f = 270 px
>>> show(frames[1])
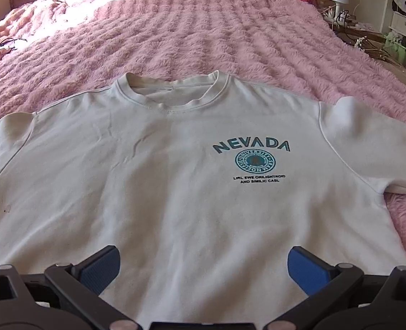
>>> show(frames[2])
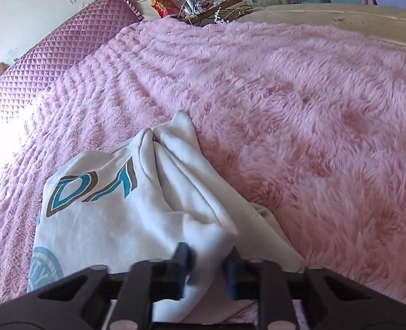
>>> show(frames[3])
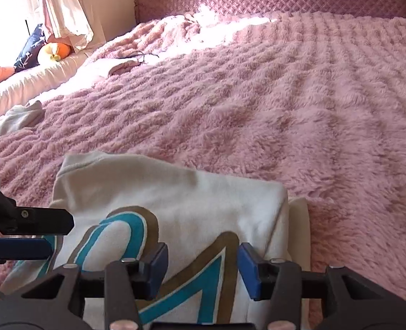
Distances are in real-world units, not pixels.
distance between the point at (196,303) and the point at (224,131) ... 0.260 m
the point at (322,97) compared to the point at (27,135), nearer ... the point at (322,97)
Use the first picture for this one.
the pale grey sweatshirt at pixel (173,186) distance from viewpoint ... 0.279 m
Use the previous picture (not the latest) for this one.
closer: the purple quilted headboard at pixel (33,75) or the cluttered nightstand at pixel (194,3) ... the cluttered nightstand
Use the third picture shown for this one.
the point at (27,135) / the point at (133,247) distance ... 0.569 m
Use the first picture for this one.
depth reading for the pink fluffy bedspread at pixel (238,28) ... 0.838 m
